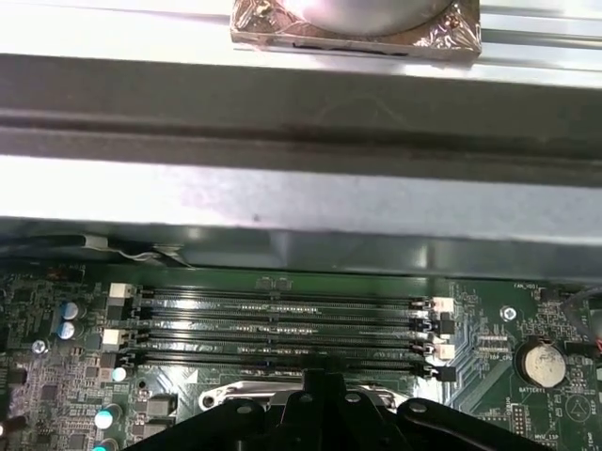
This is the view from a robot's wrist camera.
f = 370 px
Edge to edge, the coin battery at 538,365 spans 21 millimetres.
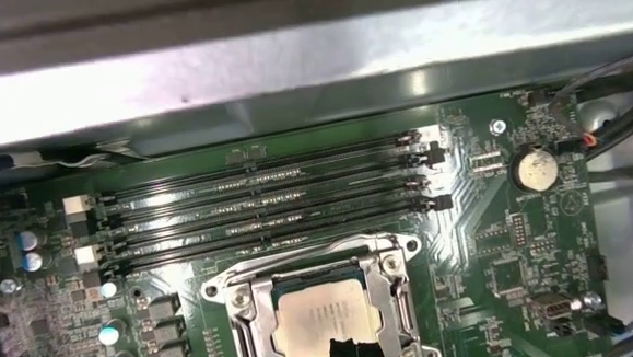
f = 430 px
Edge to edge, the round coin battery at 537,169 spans 23 millimetres.
